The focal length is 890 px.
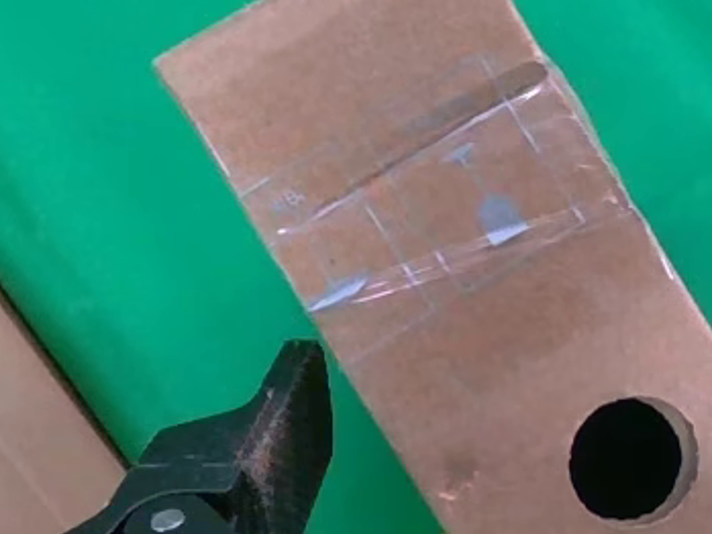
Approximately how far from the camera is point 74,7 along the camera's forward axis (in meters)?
0.396

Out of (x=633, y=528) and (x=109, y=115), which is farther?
(x=109, y=115)

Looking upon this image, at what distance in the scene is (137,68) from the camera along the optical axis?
392mm

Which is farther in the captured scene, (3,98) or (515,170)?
(3,98)

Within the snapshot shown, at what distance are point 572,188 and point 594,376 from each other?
2.9cm

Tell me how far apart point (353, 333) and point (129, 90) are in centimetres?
27.9

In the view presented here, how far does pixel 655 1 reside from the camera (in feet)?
1.154

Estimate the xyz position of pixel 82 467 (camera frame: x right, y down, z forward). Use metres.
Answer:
(-0.102, 0.078, 0.369)

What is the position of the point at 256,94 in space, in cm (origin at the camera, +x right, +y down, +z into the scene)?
(-1.4, -2.6, 14.4)

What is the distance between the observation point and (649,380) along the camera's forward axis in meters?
0.132

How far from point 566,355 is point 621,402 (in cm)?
1.3

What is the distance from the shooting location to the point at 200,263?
390mm

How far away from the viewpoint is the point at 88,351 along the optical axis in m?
0.397

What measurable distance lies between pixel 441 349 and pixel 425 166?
0.028m

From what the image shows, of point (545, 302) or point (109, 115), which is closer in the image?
point (545, 302)

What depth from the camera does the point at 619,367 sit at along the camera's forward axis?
0.436 ft

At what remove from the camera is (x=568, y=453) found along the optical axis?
5.27 inches

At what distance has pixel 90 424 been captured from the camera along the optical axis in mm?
395

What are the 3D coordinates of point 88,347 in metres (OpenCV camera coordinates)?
(-0.106, 0.034, 0.397)

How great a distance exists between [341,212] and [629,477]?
0.205 feet

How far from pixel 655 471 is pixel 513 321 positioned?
0.114ft
